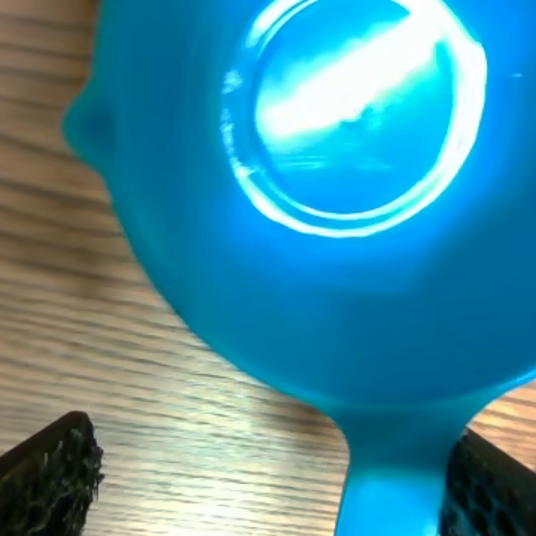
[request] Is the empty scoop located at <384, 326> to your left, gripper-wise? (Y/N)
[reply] N
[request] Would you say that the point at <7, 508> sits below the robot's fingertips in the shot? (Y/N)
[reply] Y
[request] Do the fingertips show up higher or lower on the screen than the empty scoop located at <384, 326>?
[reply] lower
